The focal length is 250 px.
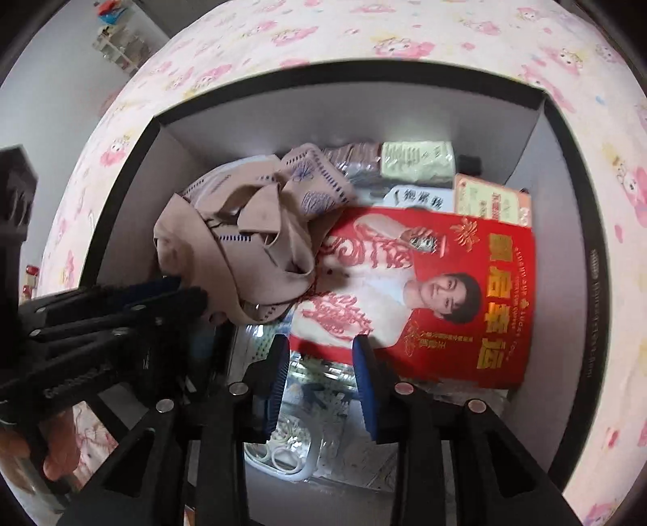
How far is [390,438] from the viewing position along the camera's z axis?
6.5cm

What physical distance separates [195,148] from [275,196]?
0.460 ft

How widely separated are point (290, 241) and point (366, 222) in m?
0.047

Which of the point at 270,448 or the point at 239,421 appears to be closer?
the point at 239,421

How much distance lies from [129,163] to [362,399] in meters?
0.233

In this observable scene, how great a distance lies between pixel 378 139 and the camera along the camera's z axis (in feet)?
0.495

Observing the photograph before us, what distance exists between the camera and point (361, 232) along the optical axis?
138 mm

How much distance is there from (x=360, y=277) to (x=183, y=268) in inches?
4.91

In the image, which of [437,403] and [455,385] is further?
[455,385]

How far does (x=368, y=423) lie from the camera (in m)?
0.073

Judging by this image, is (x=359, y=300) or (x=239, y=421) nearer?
(x=239, y=421)

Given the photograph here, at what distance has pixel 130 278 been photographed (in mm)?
171

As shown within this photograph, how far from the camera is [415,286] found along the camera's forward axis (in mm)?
122

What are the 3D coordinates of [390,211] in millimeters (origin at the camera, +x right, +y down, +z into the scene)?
(40, -38, 135)

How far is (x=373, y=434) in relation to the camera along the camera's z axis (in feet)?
0.218

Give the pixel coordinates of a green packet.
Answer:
(416, 161)

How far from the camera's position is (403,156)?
0.457 feet

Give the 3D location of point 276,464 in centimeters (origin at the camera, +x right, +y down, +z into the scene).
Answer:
(-2.5, 10.6, 11.1)

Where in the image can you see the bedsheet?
(364, 36)
